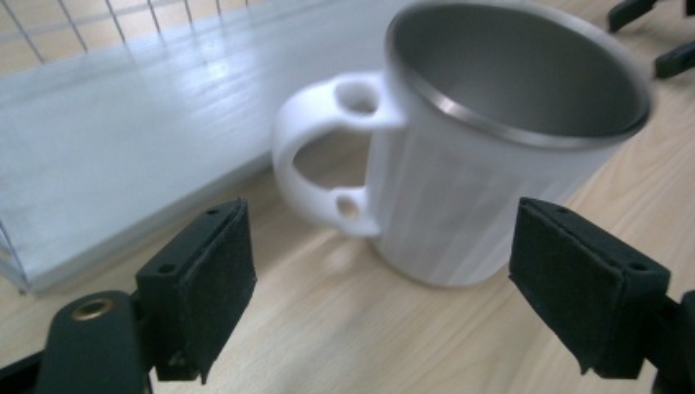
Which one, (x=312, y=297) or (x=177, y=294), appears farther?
(x=312, y=297)

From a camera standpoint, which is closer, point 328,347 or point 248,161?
point 328,347

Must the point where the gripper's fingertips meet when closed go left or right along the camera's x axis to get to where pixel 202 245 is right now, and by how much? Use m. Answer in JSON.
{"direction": "left", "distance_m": 0.040}

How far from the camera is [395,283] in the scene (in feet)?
0.57

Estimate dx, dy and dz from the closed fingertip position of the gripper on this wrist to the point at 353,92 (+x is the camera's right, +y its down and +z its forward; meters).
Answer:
(-0.008, -0.044, 0.010)

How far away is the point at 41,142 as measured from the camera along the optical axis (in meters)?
0.19

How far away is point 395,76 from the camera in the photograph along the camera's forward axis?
0.11m

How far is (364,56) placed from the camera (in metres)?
0.27

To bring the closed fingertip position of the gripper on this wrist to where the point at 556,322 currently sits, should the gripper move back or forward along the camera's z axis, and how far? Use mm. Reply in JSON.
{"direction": "back", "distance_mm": 34}

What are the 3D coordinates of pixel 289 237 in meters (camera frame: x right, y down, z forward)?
(-0.030, 0.021, 0.185)

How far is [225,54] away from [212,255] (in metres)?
0.22

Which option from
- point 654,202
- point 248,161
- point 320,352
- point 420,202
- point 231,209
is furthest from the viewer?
point 654,202

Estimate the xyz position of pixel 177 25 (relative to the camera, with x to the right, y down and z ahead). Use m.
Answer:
(-0.141, -0.142, 0.292)

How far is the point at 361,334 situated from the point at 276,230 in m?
0.07

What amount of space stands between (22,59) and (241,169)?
0.19m

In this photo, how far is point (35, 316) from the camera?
15.0 cm

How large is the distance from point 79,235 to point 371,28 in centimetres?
25.1

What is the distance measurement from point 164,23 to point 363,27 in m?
0.17

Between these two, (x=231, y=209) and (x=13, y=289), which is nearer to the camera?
(x=231, y=209)

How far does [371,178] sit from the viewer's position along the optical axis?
0.15 meters

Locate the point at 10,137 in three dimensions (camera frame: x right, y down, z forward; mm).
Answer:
(-179, -32, 188)

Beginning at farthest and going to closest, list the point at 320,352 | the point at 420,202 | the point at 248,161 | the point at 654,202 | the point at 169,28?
the point at 169,28 → the point at 654,202 → the point at 248,161 → the point at 320,352 → the point at 420,202

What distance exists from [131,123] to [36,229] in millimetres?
73

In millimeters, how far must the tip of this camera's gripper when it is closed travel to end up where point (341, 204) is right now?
88

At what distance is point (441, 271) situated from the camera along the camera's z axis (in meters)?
0.16

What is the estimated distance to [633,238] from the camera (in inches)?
8.06

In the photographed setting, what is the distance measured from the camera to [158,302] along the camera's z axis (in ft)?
0.21
